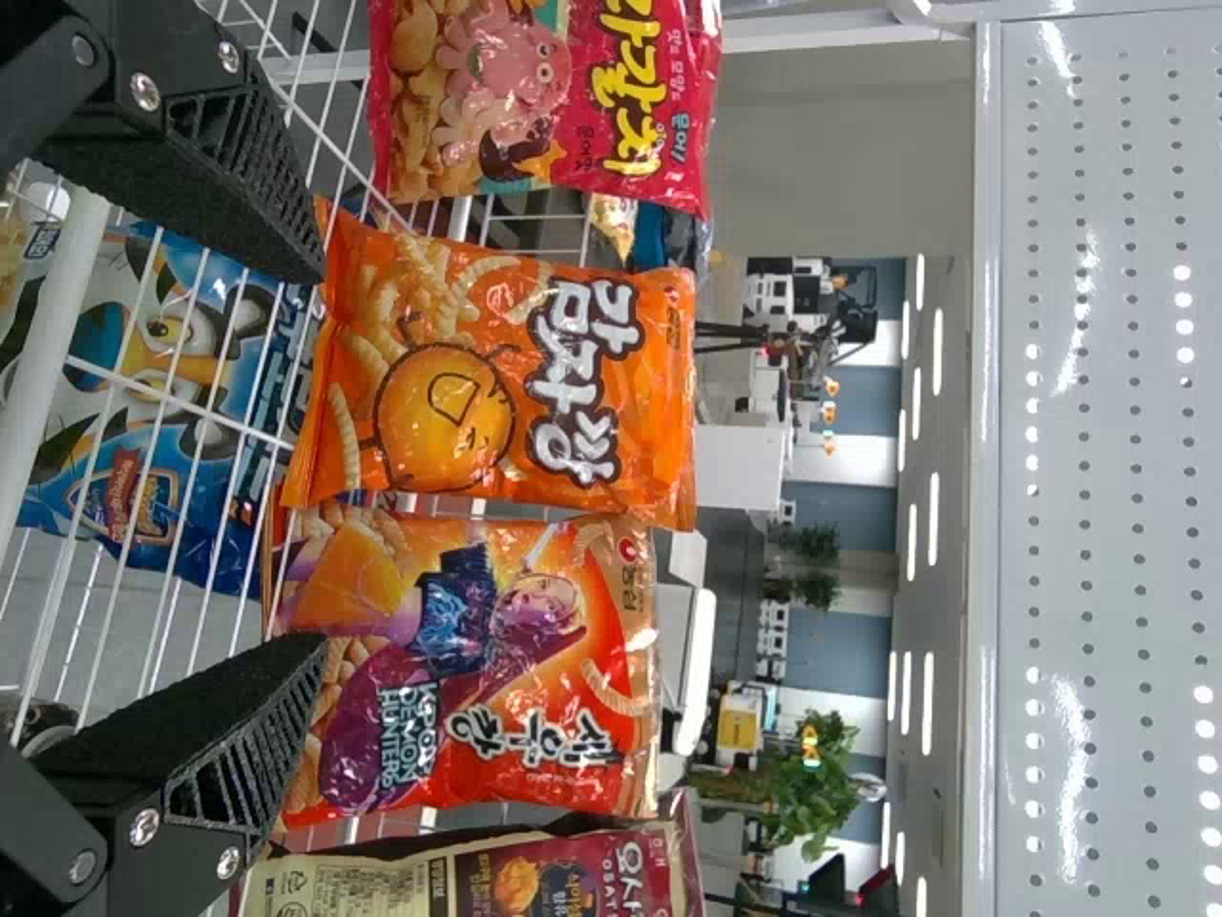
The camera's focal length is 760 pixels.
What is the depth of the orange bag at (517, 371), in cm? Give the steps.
Physical span ≈ 21.3 cm
Edges: (316, 359), (693, 382)
Apparent span = √((693 - 316)² + (382 - 359)²) = 378 px
Depth = focal length × physical span / apparent span = 760 × 21.3 / 378 = 42.8 cm
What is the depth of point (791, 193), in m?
2.153
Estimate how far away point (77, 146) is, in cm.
10.6
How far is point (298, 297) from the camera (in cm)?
48.2
